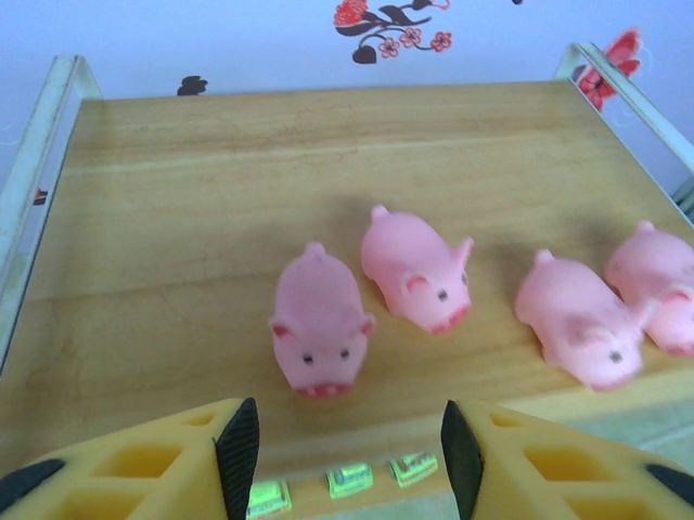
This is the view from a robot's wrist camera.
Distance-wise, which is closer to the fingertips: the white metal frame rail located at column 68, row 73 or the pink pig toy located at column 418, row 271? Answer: pink pig toy
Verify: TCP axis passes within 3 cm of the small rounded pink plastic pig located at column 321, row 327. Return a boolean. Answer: True
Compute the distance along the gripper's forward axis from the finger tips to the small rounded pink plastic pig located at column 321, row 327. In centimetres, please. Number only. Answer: 3.4
